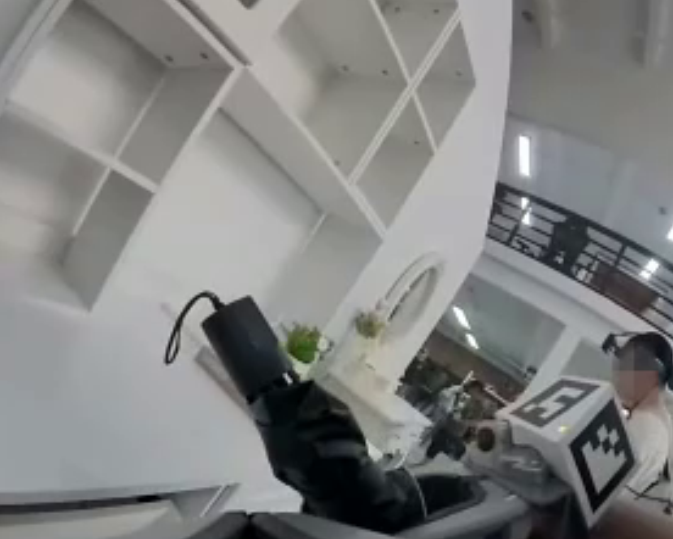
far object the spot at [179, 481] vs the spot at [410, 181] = spot at [410, 181]
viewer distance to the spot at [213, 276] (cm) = 104.0
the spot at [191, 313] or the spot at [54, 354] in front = spot at [54, 354]
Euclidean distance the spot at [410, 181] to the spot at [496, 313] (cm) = 436.3
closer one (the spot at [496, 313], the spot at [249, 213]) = spot at [249, 213]
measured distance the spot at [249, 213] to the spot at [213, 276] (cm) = 21.5
